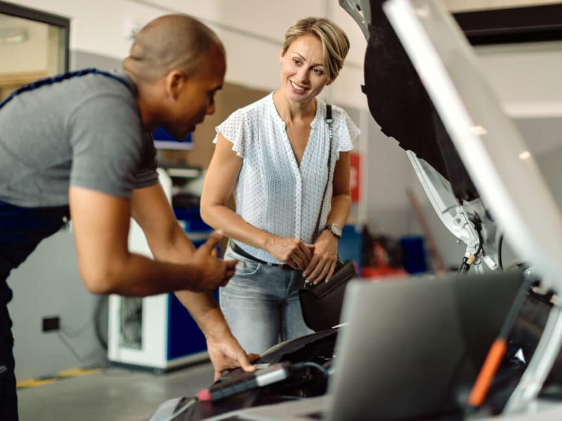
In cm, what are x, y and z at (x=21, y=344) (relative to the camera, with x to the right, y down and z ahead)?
(-180, 94, 465)

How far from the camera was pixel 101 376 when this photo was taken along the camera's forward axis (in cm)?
490

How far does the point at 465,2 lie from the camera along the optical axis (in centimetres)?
1037

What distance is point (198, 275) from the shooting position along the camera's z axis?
1.28 metres

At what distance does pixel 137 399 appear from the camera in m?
4.31

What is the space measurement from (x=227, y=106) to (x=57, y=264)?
2317mm

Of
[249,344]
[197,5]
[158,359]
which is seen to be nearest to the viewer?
[249,344]

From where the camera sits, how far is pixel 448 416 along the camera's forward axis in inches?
41.7

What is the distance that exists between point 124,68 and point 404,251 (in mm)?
9403

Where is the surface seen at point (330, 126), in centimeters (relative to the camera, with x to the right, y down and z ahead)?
(17, -29, 227)

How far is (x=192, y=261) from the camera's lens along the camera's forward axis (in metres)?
1.28

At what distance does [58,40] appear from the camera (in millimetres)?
4882

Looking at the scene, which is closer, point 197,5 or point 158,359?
point 158,359

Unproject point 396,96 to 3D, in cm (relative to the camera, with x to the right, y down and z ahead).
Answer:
(30, -30, 173)

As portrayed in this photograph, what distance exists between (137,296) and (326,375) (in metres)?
0.46

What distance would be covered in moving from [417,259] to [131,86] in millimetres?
9571

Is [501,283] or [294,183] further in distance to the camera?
[294,183]

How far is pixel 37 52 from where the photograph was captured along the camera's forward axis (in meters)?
4.83

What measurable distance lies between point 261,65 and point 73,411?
420cm

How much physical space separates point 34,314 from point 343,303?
3303 millimetres

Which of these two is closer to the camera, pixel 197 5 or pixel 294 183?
pixel 294 183

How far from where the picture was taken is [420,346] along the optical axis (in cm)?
100

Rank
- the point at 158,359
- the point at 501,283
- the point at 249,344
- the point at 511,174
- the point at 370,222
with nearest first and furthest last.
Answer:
the point at 511,174 < the point at 501,283 < the point at 249,344 < the point at 158,359 < the point at 370,222
